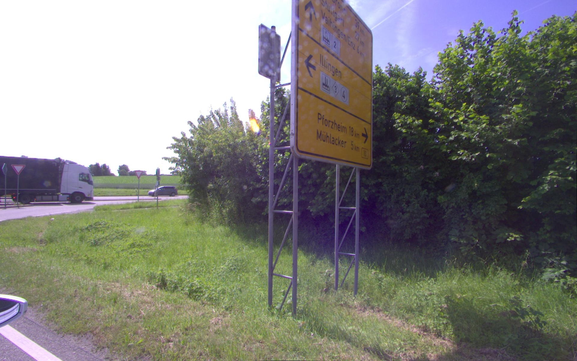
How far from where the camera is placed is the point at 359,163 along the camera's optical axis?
17.2 ft

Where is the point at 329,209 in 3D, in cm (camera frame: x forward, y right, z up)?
(770, 106, -59)

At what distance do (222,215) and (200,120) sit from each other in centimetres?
503

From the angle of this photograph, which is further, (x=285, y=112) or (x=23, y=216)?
(x=23, y=216)

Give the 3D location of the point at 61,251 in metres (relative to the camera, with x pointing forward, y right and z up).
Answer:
(7.78, -6.00, -1.65)

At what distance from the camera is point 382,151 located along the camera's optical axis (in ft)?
27.3

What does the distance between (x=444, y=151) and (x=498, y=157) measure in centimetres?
151

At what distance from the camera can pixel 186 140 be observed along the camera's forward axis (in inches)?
537

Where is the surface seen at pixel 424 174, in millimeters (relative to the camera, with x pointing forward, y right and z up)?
(7526, 3464, 269)

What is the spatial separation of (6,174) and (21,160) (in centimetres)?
149

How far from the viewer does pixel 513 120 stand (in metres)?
5.55

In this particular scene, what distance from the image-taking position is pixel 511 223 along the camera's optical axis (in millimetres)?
6635

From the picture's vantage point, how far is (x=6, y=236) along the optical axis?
32.9 feet

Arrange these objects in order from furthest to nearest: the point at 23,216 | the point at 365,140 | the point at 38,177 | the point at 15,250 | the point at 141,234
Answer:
1. the point at 38,177
2. the point at 23,216
3. the point at 141,234
4. the point at 15,250
5. the point at 365,140

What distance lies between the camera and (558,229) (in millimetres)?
6147

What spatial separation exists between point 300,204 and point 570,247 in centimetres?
608

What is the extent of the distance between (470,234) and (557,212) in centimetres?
164

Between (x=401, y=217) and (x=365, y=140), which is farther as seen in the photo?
(x=401, y=217)

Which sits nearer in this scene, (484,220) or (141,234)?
(484,220)

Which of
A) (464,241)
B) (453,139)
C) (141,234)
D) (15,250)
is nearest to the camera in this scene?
(464,241)

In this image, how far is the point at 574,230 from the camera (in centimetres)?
570

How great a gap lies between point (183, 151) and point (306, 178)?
318 inches

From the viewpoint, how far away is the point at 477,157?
6.13 meters
